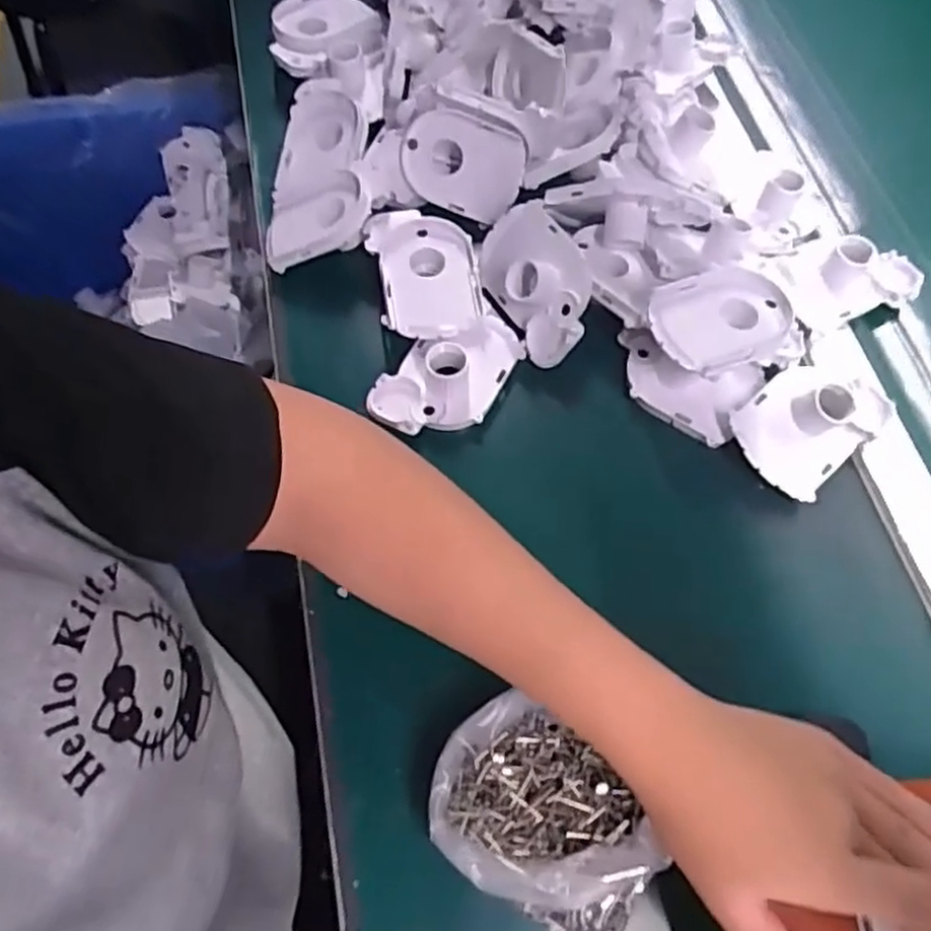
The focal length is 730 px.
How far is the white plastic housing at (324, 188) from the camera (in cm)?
53.0
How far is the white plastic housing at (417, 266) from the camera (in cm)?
49.6
